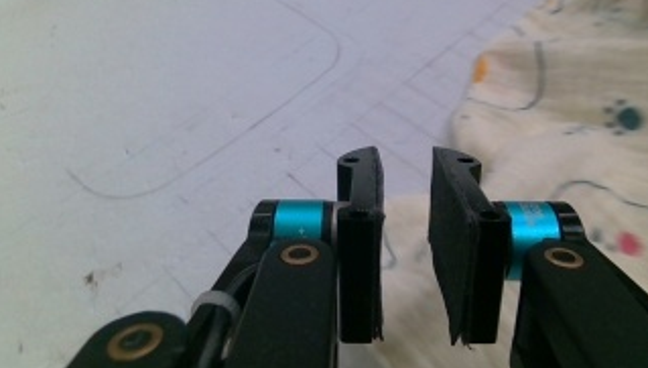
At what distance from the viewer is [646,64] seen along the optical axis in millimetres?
187

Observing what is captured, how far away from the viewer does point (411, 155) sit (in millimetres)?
193

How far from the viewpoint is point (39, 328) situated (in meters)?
0.157

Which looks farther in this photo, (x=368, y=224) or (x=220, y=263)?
(x=220, y=263)

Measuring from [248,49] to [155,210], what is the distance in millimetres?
104

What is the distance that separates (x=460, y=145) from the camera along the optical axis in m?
0.192

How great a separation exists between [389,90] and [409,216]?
7.3cm

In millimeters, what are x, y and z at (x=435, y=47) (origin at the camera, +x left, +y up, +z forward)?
(-62, 75, 236)

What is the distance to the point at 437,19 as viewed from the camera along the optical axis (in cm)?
25.1

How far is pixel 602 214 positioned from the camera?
0.159m

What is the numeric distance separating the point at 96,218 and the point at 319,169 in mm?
90

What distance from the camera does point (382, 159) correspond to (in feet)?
0.631

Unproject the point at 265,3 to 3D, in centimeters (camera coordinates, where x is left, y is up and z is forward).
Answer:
(3.5, 10.9, 26.3)

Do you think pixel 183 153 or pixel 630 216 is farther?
pixel 183 153

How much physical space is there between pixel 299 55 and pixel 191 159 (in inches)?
3.23

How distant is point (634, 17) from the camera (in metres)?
0.247

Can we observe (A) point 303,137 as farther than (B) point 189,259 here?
Yes

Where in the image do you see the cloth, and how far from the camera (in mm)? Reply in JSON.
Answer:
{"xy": [632, 143], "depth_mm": 177}
